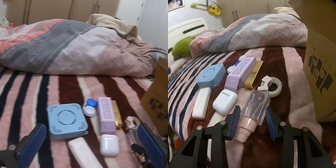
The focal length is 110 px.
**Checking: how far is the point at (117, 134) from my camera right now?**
roughly 0.237 m

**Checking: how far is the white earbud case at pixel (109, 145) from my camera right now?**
roughly 0.197 m

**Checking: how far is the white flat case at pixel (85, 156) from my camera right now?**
roughly 0.169 m

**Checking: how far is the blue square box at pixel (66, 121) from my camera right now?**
roughly 0.217 m

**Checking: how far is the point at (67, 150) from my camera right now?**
roughly 0.186 m

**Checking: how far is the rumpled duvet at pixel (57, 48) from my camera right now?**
roughly 0.405 m

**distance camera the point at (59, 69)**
roughly 0.402 m

